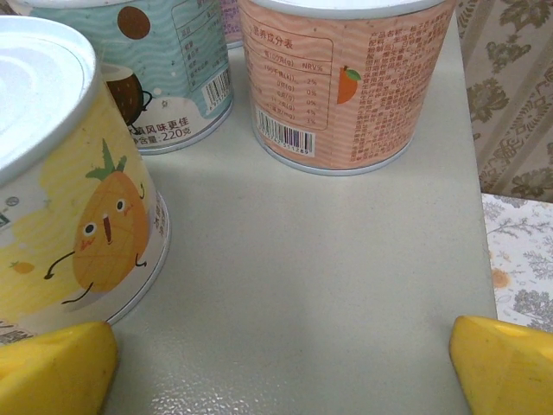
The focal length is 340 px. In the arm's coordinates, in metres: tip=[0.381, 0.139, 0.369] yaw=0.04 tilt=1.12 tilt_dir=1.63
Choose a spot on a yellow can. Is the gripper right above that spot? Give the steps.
Yellow can: pixel (69, 199)
Where the gripper would land: (283, 342)
Offset right in the image ≈ -0.046 m
Offset up in the image ≈ 0.019 m
Image right, in the arm's axes = (cos(yaw), sin(yaw)) = (cos(0.04), sin(0.04)) = (0.999, 0.040)
Image up, in the arm's axes = (-sin(yaw), cos(yaw)) = (-0.040, 0.999)
Move = offset right · image right + offset up · image up = -0.046 · (0.999, 0.040) + 0.019 · (-0.040, 0.999) = (-0.047, 0.017) m
Goal = tip + move = (0.381, 0.139) + (-0.047, 0.017) = (0.334, 0.156) m
Length of the move = √((-0.047)² + 0.017²) = 0.050 m
Lined up (within 0.02 m)? 0.050 ≥ 0.02, so no
